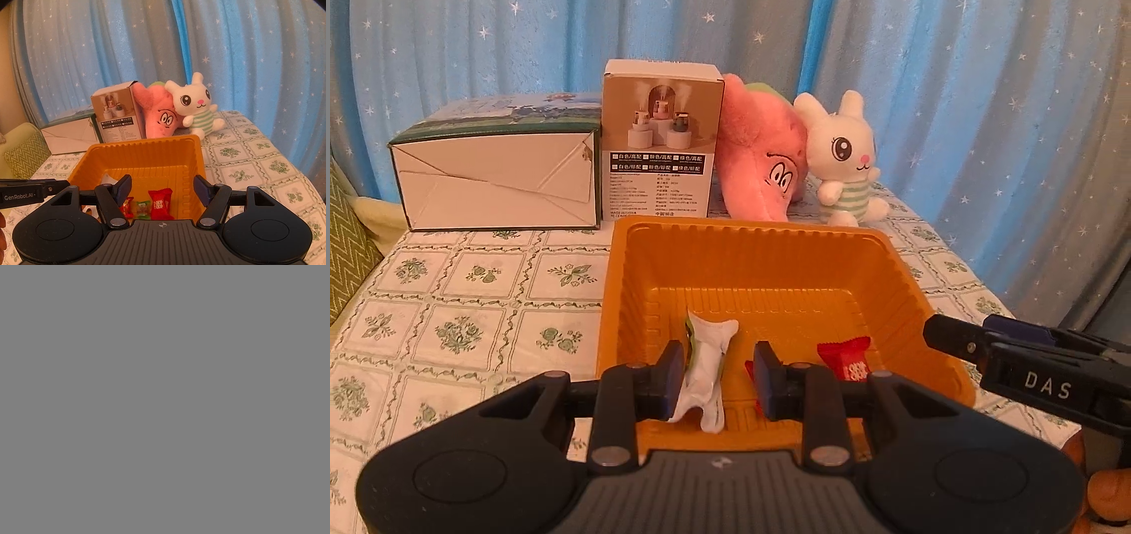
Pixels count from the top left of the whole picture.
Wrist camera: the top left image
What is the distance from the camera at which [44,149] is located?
0.970 meters

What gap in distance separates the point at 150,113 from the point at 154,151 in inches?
6.24

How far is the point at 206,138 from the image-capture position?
43.8cm

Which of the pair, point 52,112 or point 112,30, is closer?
point 112,30

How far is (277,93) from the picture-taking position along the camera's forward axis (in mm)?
541

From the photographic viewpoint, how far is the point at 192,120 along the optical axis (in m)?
0.418

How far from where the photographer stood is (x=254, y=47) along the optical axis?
486 mm

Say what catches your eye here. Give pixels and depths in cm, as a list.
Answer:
- green sweet (143, 207): 24.8 cm
- small red sweet (127, 207): 24.4 cm
- red packet (160, 203): 23.5 cm

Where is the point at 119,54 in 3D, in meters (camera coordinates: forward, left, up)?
(0.649, 0.210, 0.378)

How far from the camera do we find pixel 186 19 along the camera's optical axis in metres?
0.462

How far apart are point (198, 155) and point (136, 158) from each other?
15.5 cm

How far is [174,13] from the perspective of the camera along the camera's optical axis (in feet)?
1.517

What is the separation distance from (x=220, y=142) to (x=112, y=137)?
1.114 ft

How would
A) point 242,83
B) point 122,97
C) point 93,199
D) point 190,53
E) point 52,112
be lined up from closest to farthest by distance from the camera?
point 93,199 < point 122,97 < point 190,53 < point 242,83 < point 52,112

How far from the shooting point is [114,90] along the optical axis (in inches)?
16.61

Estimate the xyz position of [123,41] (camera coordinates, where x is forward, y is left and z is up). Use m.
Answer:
(0.614, 0.182, 0.433)

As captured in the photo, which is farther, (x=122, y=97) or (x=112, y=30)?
(x=112, y=30)

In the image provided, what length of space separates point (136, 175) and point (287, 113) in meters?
0.704
